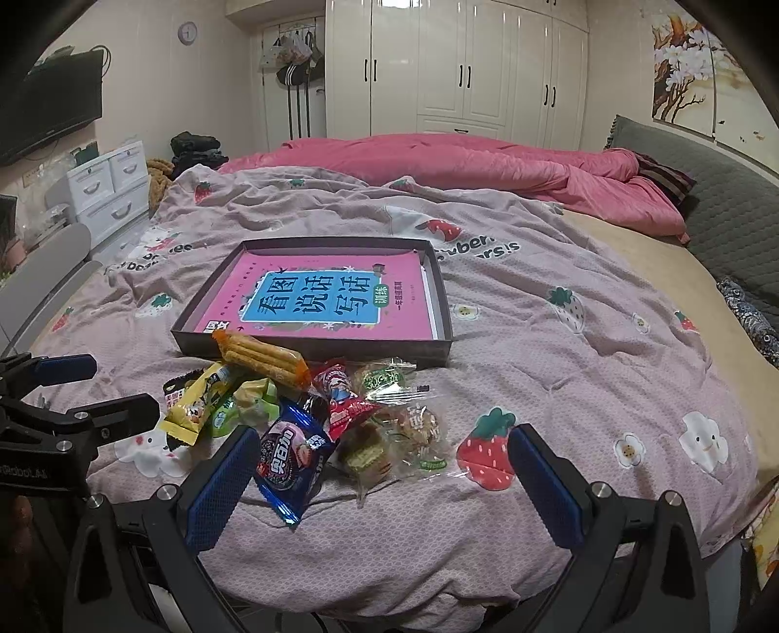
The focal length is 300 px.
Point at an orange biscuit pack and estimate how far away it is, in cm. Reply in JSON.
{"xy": [265, 358], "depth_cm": 24.2}
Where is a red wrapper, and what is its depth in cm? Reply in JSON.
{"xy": [343, 401], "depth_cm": 20.0}
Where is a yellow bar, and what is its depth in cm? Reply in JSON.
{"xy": [196, 404], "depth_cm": 20.2}
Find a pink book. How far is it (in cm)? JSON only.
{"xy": [321, 297], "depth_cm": 36.4}
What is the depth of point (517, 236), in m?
0.50
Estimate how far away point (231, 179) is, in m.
0.64
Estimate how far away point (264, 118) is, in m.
2.47
